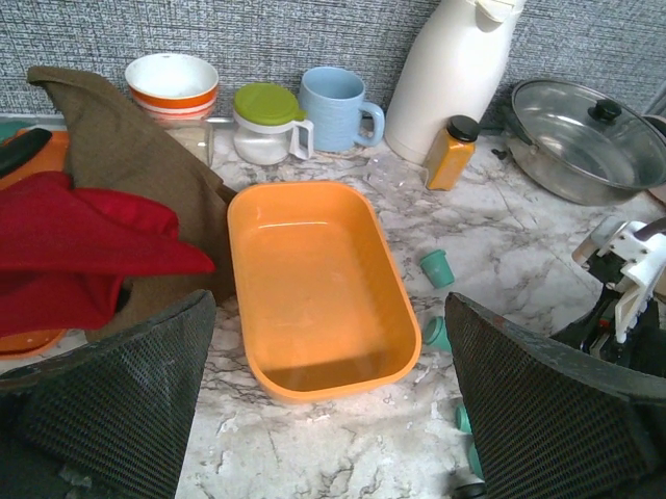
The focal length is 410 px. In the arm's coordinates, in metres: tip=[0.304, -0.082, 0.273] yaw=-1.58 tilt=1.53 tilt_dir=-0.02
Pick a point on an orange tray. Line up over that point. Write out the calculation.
Orange tray: at (329, 321)
Spot straight below the gripper: (268, 450)
Error right in the image ≈ 0.054 m
Error up in the image ≈ 0.131 m
Image right, in the arm's axes = (cos(yaw), sin(yaw)) = (cos(-1.58), sin(-1.58)) = (-0.009, -1.000)
Image up, in the arm's axes = (-sin(yaw), cos(yaw)) = (1.000, -0.009)
Move = error right × image right + error up × image up = 0.054 × (-0.009, -1.000) + 0.131 × (1.000, -0.009) = (0.131, -0.055) m
Target = tip + move = (0.304, -0.082) + (0.131, -0.055) = (0.435, -0.137) m
Length of the move = √(0.131² + (-0.055)²) = 0.142 m
Lined up before moving (within 0.02 m)? 0.142 ≥ 0.02, so no
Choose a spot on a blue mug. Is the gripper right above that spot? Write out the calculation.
Blue mug: at (331, 103)
Spot straight below the gripper: (268, 450)
Error right in the image ≈ 0.040 m
Error up in the image ≈ 0.406 m
Image right, in the arm's axes = (cos(yaw), sin(yaw)) = (cos(-1.58), sin(-1.58)) = (-0.009, -1.000)
Image up, in the arm's axes = (-sin(yaw), cos(yaw)) = (1.000, -0.009)
Move = error right × image right + error up × image up = 0.040 × (-0.009, -1.000) + 0.406 × (1.000, -0.009) = (0.406, -0.044) m
Target = tip + move = (0.304, -0.082) + (0.406, -0.044) = (0.710, -0.126) m
Length of the move = √(0.406² + (-0.044)²) = 0.408 m
Lined up (within 0.02 m)? 0.408 ≥ 0.02, so no
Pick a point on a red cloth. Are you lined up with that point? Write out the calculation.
Red cloth: at (70, 243)
Spot straight below the gripper: (268, 450)
Error right in the image ≈ -0.195 m
Error up in the image ≈ 0.150 m
Image right, in the arm's axes = (cos(yaw), sin(yaw)) = (cos(-1.58), sin(-1.58)) = (-0.009, -1.000)
Image up, in the arm's axes = (-sin(yaw), cos(yaw)) = (1.000, -0.009)
Move = error right × image right + error up × image up = -0.195 × (-0.009, -1.000) + 0.150 × (1.000, -0.009) = (0.152, 0.194) m
Target = tip + move = (0.304, -0.082) + (0.152, 0.194) = (0.456, 0.112) m
Length of the move = √(0.152² + 0.194²) = 0.246 m
Lined up (within 0.02 m)? 0.246 ≥ 0.02, so no
